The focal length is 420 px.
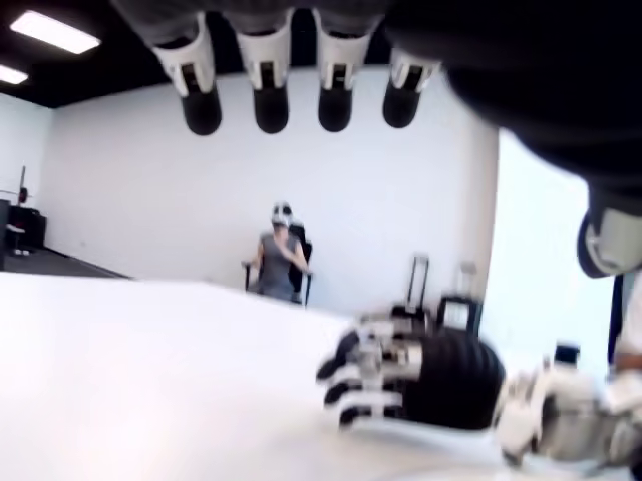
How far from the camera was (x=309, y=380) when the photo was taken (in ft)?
1.13

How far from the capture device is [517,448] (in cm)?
16.8

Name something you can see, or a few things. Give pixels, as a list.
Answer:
- seated person (278, 264)
